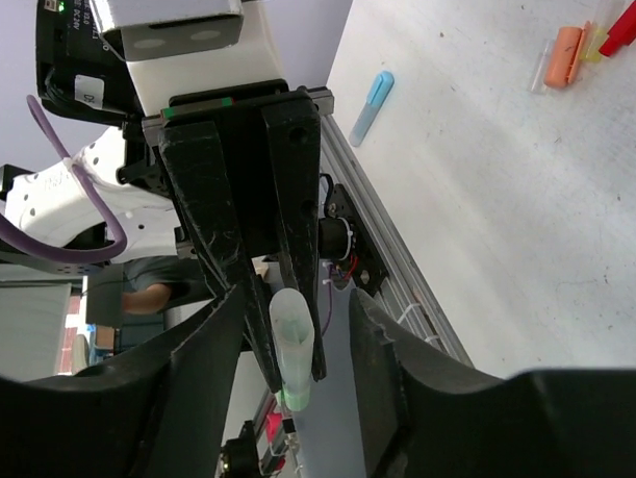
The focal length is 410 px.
Give me the depth of the spot at pixel (298, 266). Measure in m. Just the number.

0.180

which is nearer, the spot at pixel (48, 172) or the spot at pixel (334, 124)

spot at pixel (48, 172)

Tell me the distance between the spot at pixel (298, 266) and the spot at pixel (307, 79). Measure in m. Just the number.

0.662

